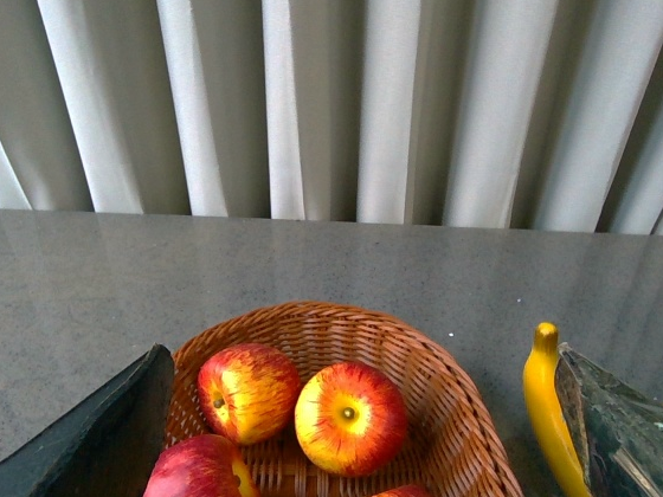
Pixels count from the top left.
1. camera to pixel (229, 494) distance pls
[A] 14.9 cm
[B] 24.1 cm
[B] 24.1 cm
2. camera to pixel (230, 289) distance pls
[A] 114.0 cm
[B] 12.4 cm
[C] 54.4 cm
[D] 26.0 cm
[C] 54.4 cm
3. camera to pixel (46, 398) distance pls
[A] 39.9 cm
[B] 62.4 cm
[A] 39.9 cm
